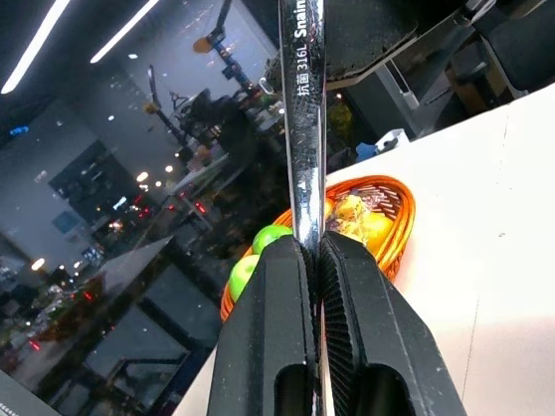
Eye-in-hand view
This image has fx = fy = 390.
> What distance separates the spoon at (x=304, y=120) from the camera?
10.8 centimetres
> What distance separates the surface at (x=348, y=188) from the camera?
50.7 centimetres
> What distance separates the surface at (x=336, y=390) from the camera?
6.8 centimetres
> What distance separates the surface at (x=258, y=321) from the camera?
6.5 centimetres
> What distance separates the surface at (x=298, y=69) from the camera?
10.8 centimetres
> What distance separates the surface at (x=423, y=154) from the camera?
57.6 centimetres
